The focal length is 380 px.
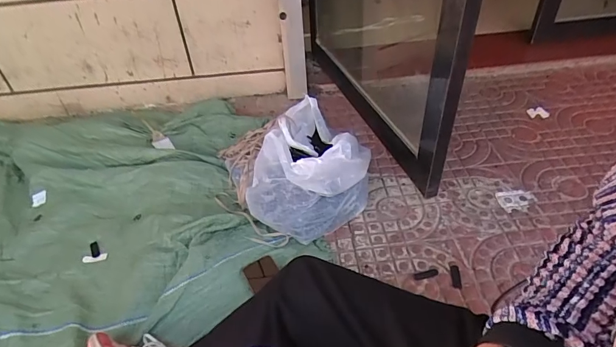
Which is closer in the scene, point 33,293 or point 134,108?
point 33,293

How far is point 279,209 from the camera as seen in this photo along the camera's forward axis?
0.945m

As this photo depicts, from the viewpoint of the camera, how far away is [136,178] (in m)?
1.092

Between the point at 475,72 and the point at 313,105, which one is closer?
the point at 313,105

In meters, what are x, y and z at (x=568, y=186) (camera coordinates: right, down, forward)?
(0.765, 0.038, 1.122)

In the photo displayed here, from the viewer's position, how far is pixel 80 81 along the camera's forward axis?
4.481 ft

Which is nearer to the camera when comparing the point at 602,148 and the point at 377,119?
the point at 377,119

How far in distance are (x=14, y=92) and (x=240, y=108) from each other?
79.1 centimetres

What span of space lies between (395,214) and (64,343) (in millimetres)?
820

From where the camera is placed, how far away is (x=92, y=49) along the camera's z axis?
1.280 m

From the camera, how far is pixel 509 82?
5.507 feet

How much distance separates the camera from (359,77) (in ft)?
5.234

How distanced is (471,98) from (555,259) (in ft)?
4.517

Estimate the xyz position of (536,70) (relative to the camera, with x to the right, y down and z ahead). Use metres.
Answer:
(1.035, -0.465, 1.730)

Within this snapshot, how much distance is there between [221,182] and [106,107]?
2.230 ft

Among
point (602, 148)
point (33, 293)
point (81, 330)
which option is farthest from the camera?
point (602, 148)

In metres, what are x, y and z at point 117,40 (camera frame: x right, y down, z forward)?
(-0.628, -0.438, 1.257)

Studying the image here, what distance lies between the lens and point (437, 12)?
2.403m

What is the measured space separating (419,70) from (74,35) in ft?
4.775

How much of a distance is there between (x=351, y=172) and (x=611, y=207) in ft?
2.201

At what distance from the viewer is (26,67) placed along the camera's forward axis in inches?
51.60

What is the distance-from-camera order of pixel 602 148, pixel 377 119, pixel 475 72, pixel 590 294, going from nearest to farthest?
pixel 590 294, pixel 377 119, pixel 602 148, pixel 475 72

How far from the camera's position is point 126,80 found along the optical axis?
137.9cm
